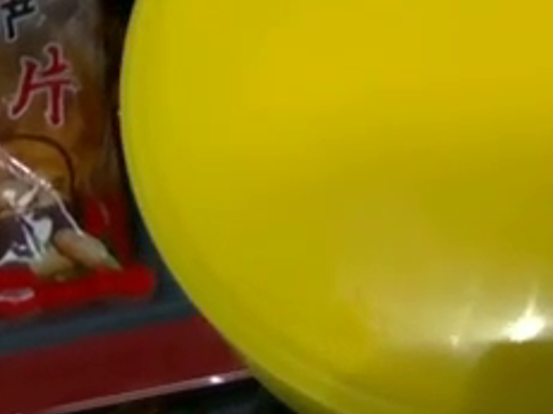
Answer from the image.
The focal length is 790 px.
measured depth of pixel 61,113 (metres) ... 0.475
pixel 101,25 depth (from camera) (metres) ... 0.520
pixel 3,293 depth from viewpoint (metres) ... 0.461
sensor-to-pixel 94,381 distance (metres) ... 0.438
